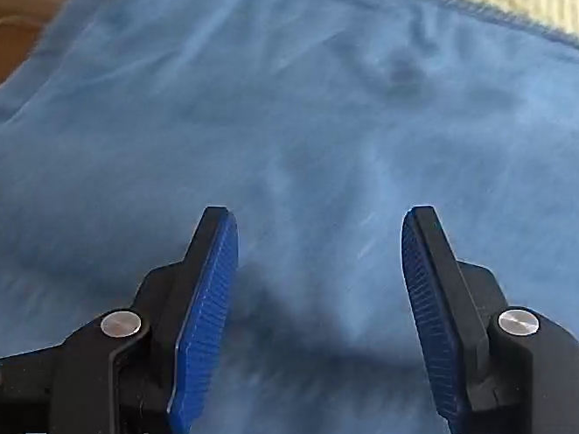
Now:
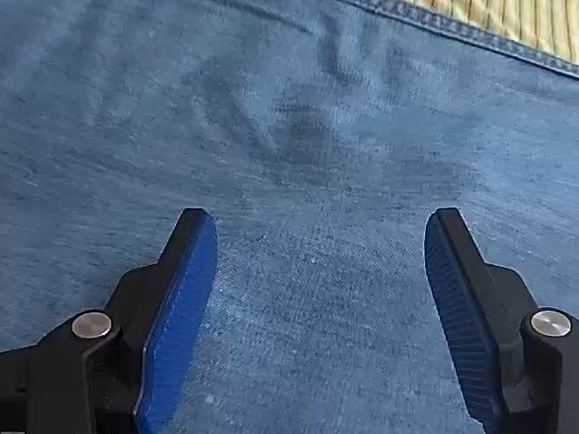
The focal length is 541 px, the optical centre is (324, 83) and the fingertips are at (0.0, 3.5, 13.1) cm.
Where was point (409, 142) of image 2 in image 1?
[477, 83]
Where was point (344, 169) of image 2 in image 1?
[435, 96]
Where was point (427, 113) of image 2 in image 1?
[487, 68]
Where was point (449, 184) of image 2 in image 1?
[508, 106]
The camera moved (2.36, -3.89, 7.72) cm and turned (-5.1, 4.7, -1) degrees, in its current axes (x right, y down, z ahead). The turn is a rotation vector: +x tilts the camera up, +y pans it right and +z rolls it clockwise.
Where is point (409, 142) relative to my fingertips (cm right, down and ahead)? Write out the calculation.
In image 1: (477, 83)
Lens distortion: small
Corrected for the turn = (477, 83) rotated by (5.1, -4.7, 1) degrees = (431, 37)
Disparity in y = 37 - 142 = -105 px
Pixels from centre = 37 - 83 = -46 px
Depth = (focal length * move down - pixels from centre * move ahead) / disparity = (541 * (-3.89) - (-46) * 7.72) / (-105) = (-2104.49 - (-355.12)) / (-105) = -1749.37 / (-105) = 16.7 cm
Right of the camera = (x - centre x) * depth / focal length = (409 - 324) * 16.7 / 541 = 2.6 cm
Down from the camera = (y - centre y) * depth / focal length = (142 - 83) * 16.7 / 541 = 1.8 cm
From the fingertips = (right, down, depth) - fingertips = (2.6, 1.8, 16.7) - (0.0, 3.5, 13.1) = (2.6, -1.7, 3.6) cm
Between the fingers? no
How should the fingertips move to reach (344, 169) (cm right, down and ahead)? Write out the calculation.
In image 1: (435, 96)
Lens distortion: small
Corrected for the turn = (435, 96) rotated by (5.1, -4.7, 1) degrees = (390, 49)
Disparity in y = 49 - 169 = -120 px
Pixels from centre = 49 - 83 = -34 px
Depth = (focal length * move down - pixels from centre * move ahead) / disparity = (541 * (-3.89) - (-34) * 7.72) / (-120) = (-2104.49 - (-262.48)) / (-120) = -1842.01 / (-120) = 15.4 cm
Right of the camera = (x - centre x) * depth / focal length = (344 - 324) * 15.4 / 541 = 0.6 cm
Down from the camera = (y - centre y) * depth / focal length = (169 - 83) * 15.4 / 541 = 2.4 cm
From the fingertips = (right, down, depth) - fingertips = (0.6, 2.4, 15.4) - (0.0, 3.5, 13.1) = (0.6, -1.1, 2.3) cm
Between the fingers? no
